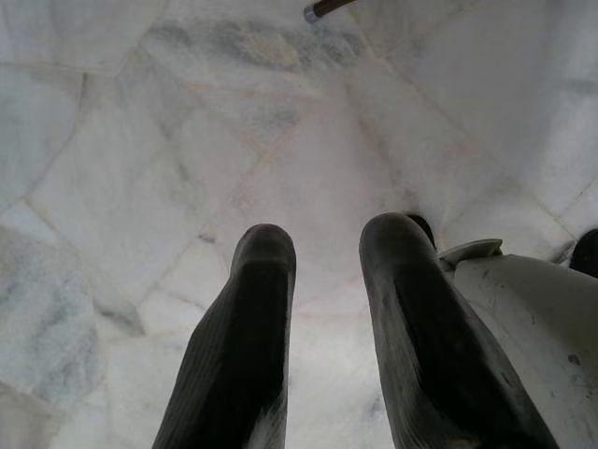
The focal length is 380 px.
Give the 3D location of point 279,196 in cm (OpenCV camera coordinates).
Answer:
(-3.8, -4.6, 66.5)

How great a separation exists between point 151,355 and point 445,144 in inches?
25.77

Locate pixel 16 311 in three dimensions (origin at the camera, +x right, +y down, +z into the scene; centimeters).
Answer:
(-57.7, 17.8, 76.7)

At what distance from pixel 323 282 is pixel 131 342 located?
1.296ft

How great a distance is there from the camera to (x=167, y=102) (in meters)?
0.685

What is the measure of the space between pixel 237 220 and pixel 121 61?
0.364 metres

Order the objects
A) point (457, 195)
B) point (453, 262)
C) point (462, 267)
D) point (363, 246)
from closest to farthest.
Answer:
1. point (363, 246)
2. point (462, 267)
3. point (453, 262)
4. point (457, 195)

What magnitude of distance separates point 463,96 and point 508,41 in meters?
0.104

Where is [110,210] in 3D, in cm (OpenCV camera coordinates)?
(-36.1, -2.6, 71.8)

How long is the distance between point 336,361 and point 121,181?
51.3 centimetres

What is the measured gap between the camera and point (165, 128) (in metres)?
0.689

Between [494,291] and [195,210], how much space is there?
22.95 inches

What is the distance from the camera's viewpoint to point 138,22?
68.6cm

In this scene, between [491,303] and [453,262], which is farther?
[453,262]

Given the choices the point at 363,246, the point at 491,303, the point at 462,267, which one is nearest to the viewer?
the point at 363,246

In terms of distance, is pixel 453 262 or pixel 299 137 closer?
pixel 453 262

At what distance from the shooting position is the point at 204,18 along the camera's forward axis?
66.2 centimetres

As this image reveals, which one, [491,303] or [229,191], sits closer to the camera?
[491,303]

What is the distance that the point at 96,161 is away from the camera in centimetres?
71.5

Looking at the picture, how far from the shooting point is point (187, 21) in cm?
66.7

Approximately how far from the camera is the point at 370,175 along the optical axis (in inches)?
25.09

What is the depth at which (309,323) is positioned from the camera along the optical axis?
0.674m

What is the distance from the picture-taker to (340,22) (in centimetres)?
62.3
